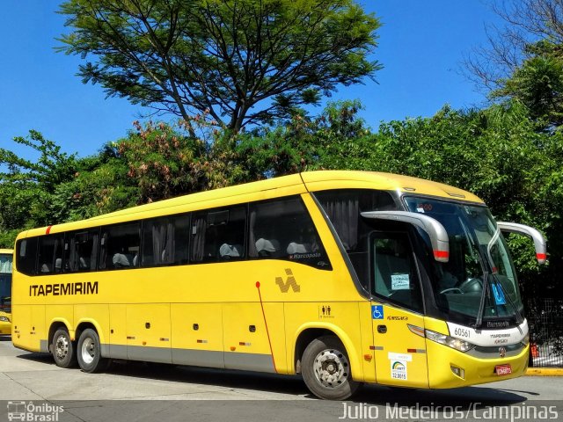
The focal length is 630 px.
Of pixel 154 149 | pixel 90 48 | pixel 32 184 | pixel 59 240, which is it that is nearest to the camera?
pixel 59 240

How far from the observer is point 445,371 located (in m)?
7.93

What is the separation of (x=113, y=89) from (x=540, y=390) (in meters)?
24.8

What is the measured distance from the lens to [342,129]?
26516mm

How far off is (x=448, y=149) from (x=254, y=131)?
14.8 metres

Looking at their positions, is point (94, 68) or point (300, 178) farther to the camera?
point (94, 68)

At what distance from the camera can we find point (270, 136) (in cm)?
2483

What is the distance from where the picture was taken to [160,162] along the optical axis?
23.2 m

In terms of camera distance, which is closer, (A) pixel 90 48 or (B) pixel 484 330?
(B) pixel 484 330

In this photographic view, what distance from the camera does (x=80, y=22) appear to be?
27.2 m

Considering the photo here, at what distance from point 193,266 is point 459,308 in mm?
5047

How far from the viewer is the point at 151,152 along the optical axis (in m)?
23.6

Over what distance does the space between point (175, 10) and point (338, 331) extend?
20868 mm

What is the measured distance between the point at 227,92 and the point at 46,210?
11191 mm

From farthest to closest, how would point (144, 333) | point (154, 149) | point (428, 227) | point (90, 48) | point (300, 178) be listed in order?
point (90, 48) > point (154, 149) > point (144, 333) > point (300, 178) > point (428, 227)

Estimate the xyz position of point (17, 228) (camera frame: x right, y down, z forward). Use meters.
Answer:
(-16.17, 1.05, 38.38)

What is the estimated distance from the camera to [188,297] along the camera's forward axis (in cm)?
1144

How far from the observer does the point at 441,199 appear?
9078 millimetres

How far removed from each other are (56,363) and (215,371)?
373cm

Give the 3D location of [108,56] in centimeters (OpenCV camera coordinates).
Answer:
(-804, -718, 2916)

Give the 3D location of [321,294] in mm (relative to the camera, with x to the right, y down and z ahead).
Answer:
(591, 1241, 9266)

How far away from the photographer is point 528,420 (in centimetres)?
758

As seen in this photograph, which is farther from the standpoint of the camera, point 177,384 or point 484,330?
point 177,384
